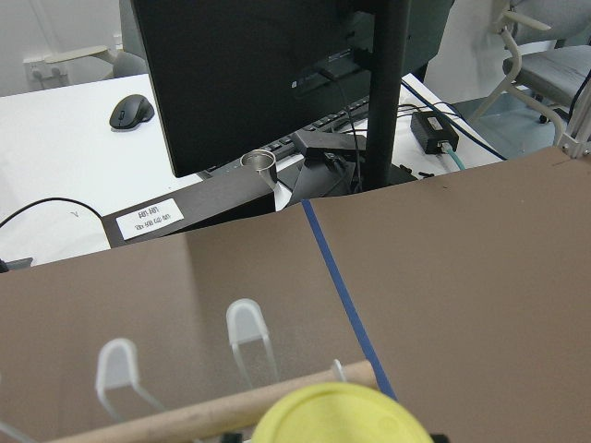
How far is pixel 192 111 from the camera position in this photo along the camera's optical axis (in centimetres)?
47.6

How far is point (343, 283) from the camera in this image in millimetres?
441

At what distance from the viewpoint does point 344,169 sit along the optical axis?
67.2 centimetres

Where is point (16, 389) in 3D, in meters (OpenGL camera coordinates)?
(-0.246, -0.148, -0.372)

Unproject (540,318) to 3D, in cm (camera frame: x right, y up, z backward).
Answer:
(23.2, -9.4, -40.5)

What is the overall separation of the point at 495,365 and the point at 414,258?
5.19 inches

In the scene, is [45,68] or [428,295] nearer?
[428,295]

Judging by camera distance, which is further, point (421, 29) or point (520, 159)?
point (421, 29)

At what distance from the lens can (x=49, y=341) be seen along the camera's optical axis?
1.329 feet

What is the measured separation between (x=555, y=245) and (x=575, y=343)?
125mm

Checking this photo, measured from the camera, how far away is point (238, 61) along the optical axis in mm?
471

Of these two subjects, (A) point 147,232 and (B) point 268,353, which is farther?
(A) point 147,232

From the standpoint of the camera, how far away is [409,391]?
360mm

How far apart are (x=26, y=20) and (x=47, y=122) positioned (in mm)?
1447

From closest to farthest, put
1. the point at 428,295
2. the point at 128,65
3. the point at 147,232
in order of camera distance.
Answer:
the point at 428,295 → the point at 147,232 → the point at 128,65

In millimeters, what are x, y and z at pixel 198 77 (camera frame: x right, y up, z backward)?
(-105, 151, -454)

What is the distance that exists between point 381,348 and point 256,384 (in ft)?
0.384

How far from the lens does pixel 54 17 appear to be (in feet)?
6.446

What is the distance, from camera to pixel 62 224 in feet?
2.207

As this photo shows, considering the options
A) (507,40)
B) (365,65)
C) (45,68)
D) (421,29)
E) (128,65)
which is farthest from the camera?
(45,68)

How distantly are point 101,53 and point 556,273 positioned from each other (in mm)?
1555

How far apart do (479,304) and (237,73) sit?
0.354 metres

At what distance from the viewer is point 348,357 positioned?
15.12 inches
